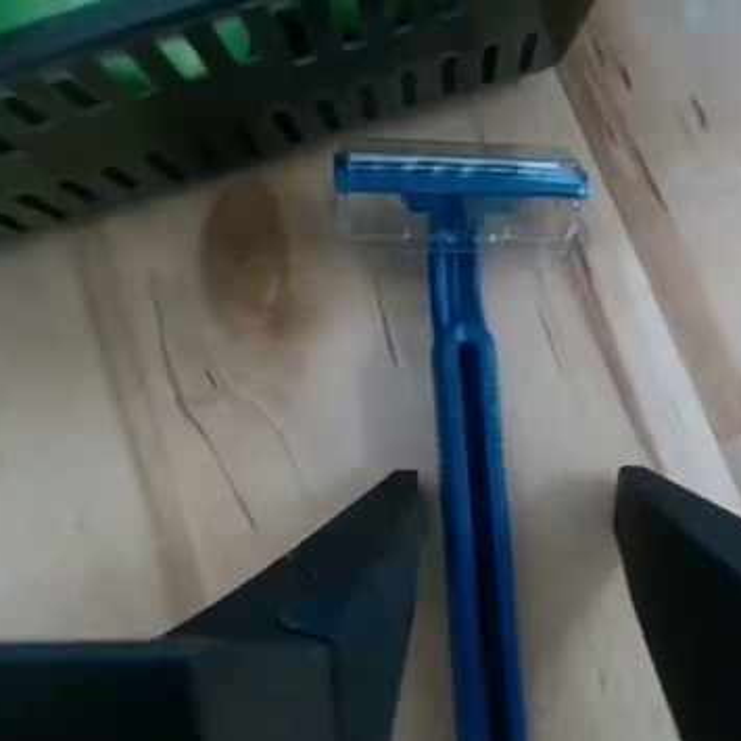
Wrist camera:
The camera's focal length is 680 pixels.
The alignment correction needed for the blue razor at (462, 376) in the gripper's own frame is 1.1 centimeters left and 1.7 centimeters up.
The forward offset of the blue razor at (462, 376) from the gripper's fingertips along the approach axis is 0.7 centimeters.
